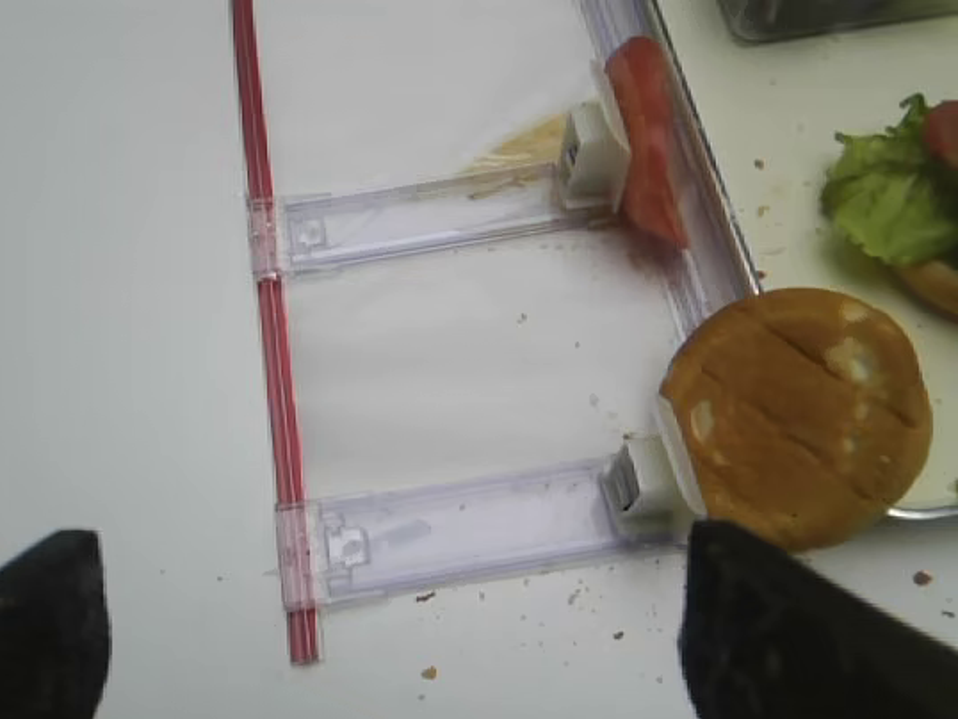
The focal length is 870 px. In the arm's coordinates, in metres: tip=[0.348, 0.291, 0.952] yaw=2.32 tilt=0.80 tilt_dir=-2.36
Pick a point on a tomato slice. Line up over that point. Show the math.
Tomato slice: pixel (634, 70)
Where the gripper would land: (413, 702)
Offset right in the picture: about 0.090 m
Offset up in the picture: about 0.221 m
Picture right, in the arm's axes = (cos(yaw), sin(yaw)) = (cos(2.32), sin(2.32)) = (-0.681, 0.732)
Picture up, in the arm's axes = (-sin(yaw), cos(yaw)) = (-0.732, -0.681)
Move = offset right * picture right + offset up * picture up = 0.090 * (-0.681, 0.732) + 0.221 * (-0.732, -0.681) = (-0.223, -0.085) m
New position = tip + move = (0.348, 0.291) + (-0.223, -0.085) = (0.125, 0.206) m
Distance to move = sqrt((-0.223)^2 + (-0.085)^2) = 0.239 m
Already lined up (within 0.02 m)? 0.239 >= 0.02, so no
